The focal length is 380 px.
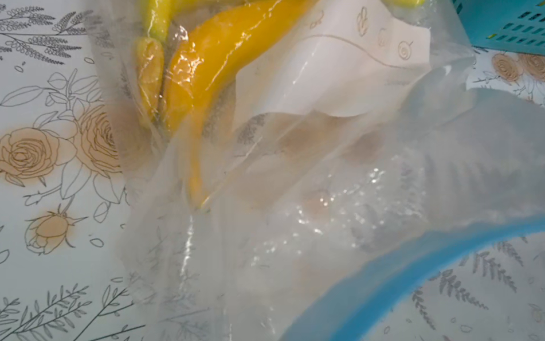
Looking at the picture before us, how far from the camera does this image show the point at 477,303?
236 mm

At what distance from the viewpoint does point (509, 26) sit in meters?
0.31

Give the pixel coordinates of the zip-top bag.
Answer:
(270, 253)

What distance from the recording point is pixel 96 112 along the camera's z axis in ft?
0.68

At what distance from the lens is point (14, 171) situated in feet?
0.60

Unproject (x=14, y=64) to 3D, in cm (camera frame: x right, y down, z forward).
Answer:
(-13.6, -5.1, 20.4)

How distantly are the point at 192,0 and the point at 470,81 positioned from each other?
22.7 cm

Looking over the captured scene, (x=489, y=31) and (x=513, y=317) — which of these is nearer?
(x=513, y=317)

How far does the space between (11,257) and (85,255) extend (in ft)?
0.10

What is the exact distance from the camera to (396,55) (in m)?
0.22

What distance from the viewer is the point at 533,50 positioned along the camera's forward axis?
35.0 cm

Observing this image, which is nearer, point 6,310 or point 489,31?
point 6,310

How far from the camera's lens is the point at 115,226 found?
0.19 meters

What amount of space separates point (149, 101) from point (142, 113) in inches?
0.42

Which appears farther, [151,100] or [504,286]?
[504,286]

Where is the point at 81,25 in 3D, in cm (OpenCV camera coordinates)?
(-11.0, -7.7, 22.7)

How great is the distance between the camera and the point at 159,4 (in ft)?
0.62

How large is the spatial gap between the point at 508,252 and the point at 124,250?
9.56 inches
